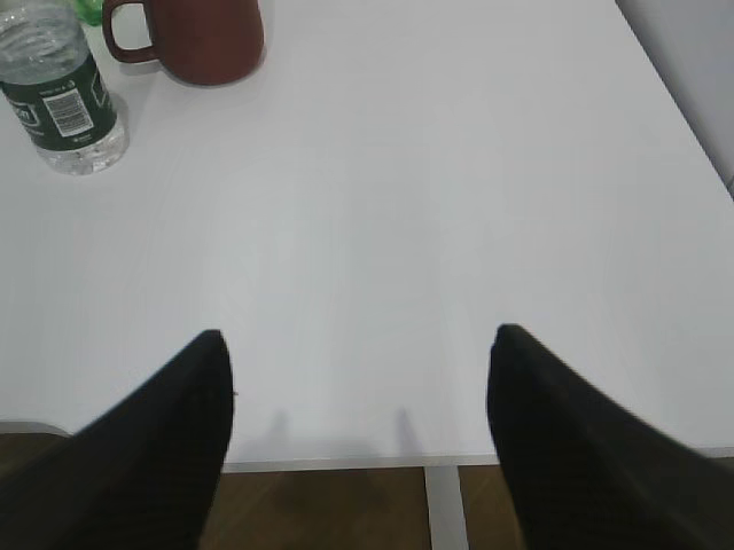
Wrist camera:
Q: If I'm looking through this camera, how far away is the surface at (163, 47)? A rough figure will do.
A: I'd say 39 centimeters.
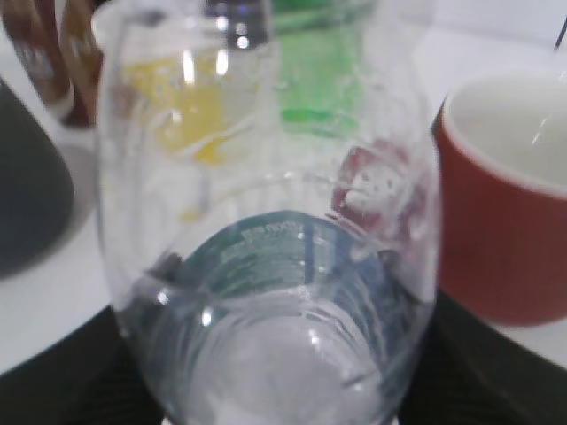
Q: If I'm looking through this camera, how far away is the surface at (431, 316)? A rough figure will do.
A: I'd say 9 centimeters.
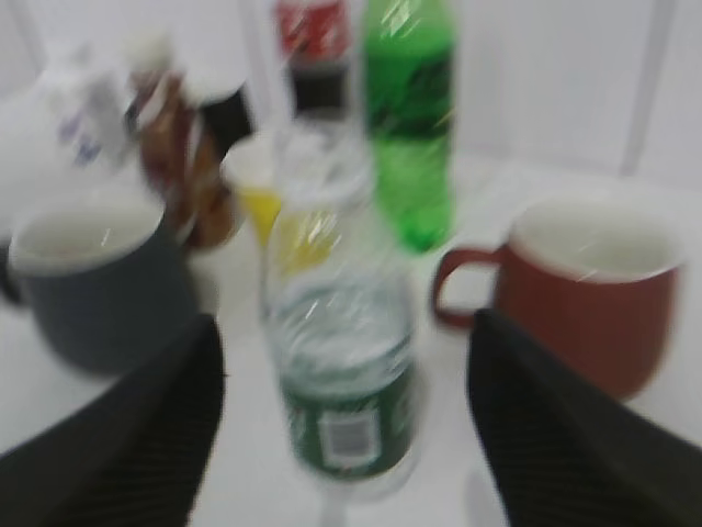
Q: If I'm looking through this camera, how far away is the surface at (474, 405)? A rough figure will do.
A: I'd say 12 centimeters.
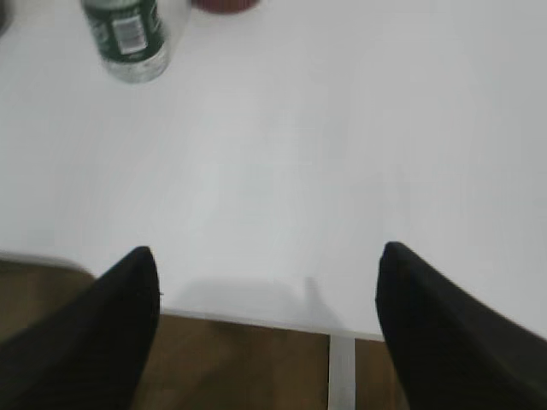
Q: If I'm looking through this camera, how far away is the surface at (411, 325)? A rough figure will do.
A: I'd say 10 centimeters.
